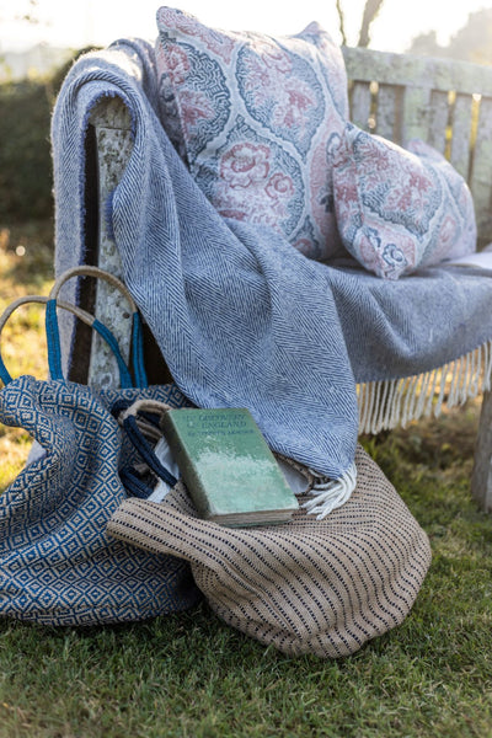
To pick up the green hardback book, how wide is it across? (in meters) 0.13
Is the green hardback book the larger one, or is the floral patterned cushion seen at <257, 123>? floral patterned cushion
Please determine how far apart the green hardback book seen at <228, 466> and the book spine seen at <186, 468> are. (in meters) 0.06
